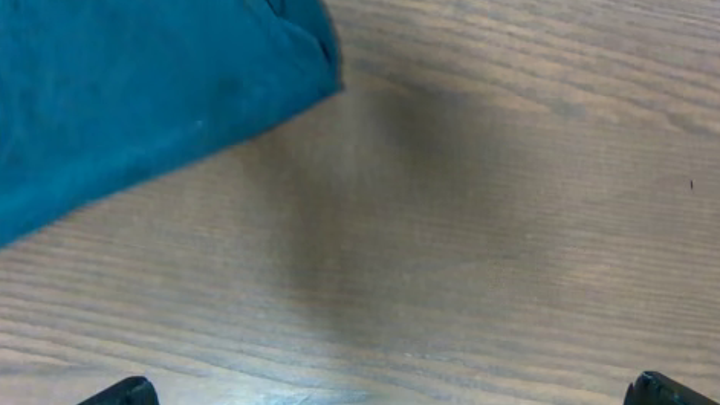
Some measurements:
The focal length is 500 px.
camera-to-point <656, 311> distance - 11.2 inches
depth at point <448, 66> - 12.6 inches
point <220, 207> camera distance - 11.5 inches
